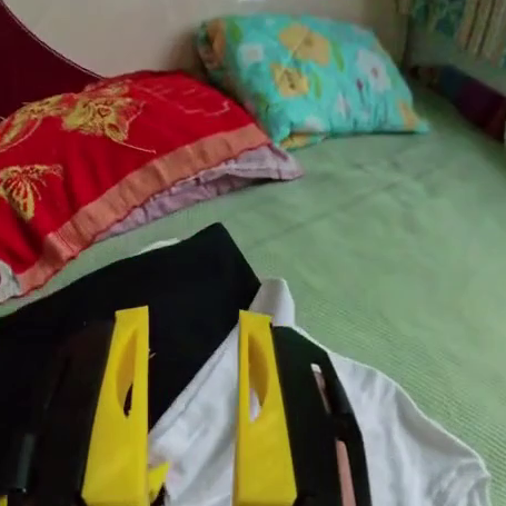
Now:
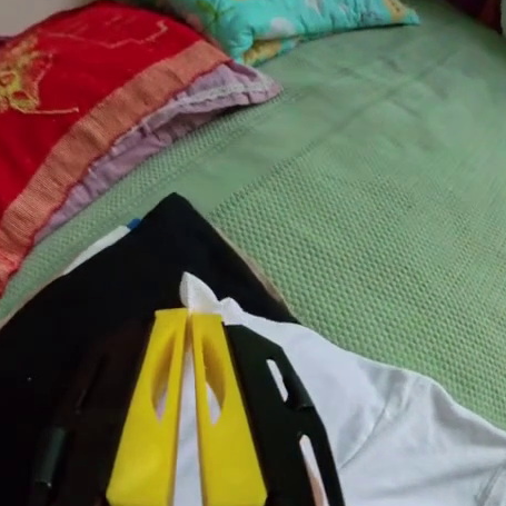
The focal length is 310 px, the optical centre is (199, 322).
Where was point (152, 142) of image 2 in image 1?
[202, 191]
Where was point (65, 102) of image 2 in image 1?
[146, 143]
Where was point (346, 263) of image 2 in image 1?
[333, 301]
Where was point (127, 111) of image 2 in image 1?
[189, 163]
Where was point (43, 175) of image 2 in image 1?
[116, 192]
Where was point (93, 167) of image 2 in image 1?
[155, 197]
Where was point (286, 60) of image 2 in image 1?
[312, 151]
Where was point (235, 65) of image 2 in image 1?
[273, 147]
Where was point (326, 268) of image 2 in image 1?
[317, 302]
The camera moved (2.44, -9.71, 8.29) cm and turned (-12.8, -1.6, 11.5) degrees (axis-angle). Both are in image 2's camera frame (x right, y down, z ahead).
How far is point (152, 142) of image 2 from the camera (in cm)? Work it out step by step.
Same point in image 1: (202, 191)
Lens distortion: too large to triangulate
Estimated depth ~ 38.2 cm
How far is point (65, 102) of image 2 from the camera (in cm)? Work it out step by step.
Same point in image 1: (146, 143)
Lens distortion: too large to triangulate
Estimated depth ~ 31.6 cm
